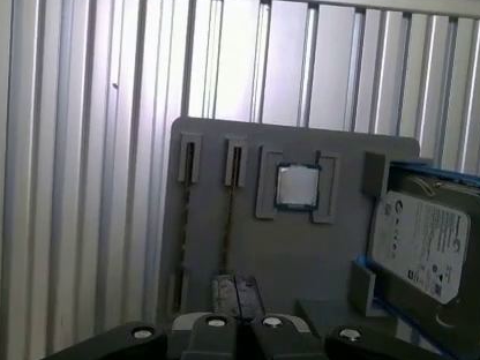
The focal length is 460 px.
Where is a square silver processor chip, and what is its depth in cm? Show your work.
Location: (295, 181)
Endpoints: (296, 209), (298, 165)
Size in pixels = √((298 − 296)² + (209 − 165)²) = 44 px
True size ≈ 3.6 cm
Depth = focal length × true size ÷ size in pixels = 460 × 3.6 ÷ 44 = 37.6 cm
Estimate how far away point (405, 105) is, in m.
0.38
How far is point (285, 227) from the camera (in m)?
0.38
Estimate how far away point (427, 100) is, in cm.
38.0
